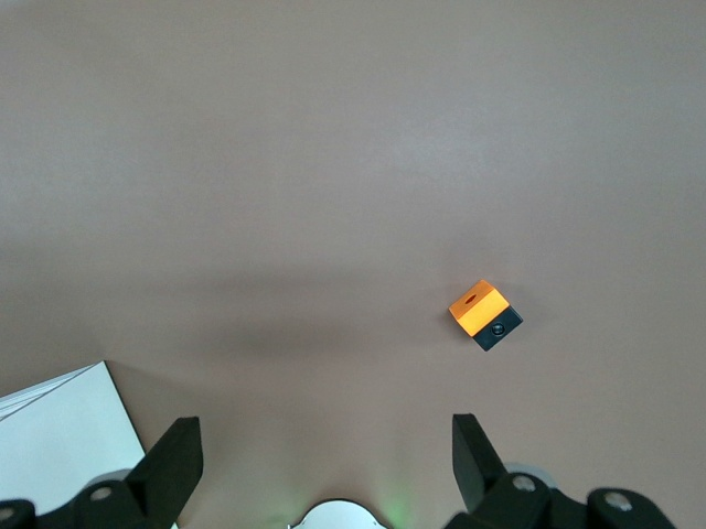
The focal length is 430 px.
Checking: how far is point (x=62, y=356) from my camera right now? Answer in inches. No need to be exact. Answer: 29 in
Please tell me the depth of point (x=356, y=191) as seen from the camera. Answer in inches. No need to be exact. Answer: 26 in
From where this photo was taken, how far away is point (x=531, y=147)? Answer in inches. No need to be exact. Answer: 25 in
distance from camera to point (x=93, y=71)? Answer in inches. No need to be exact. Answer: 26 in
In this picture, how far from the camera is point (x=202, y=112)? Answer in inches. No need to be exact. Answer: 26 in
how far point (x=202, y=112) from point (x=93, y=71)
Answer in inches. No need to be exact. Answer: 7 in
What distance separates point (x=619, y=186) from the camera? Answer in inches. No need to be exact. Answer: 25 in
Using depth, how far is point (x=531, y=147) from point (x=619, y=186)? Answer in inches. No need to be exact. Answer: 6 in
